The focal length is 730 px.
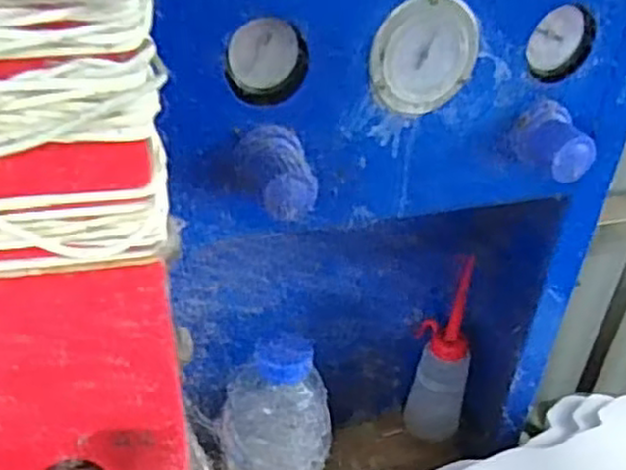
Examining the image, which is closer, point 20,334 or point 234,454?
point 20,334

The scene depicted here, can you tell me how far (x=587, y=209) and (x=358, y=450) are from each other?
0.309 meters

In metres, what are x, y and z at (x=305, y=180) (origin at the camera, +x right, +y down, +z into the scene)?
(-0.003, -0.024, 0.356)

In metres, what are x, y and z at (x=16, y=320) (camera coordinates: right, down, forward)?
(-0.067, 0.020, 0.165)

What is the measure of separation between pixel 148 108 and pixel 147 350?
0.203 ft

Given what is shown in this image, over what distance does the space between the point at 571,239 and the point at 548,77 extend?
11.6 cm

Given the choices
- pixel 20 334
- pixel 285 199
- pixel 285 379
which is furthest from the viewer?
pixel 285 379

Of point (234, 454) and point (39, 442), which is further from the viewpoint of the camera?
point (234, 454)

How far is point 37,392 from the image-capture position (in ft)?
0.579

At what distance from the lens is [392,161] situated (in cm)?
41.2

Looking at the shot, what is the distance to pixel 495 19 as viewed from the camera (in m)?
0.388

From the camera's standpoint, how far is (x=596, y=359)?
80.2cm

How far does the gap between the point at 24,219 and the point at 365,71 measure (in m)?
0.255

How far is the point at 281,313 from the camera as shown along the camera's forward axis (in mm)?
586

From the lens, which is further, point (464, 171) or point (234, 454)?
point (234, 454)

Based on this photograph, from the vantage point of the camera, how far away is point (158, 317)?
6.94 inches

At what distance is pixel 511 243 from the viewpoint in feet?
1.992

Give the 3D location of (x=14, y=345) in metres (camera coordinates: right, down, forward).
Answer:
(-0.069, 0.026, 0.168)

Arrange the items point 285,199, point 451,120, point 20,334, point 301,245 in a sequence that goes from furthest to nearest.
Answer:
point 301,245 → point 451,120 → point 285,199 → point 20,334

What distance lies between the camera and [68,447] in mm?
186

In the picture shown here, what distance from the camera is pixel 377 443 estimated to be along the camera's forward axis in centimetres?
65.7

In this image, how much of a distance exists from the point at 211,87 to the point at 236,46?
23 mm

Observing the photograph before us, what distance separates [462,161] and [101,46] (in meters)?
0.316
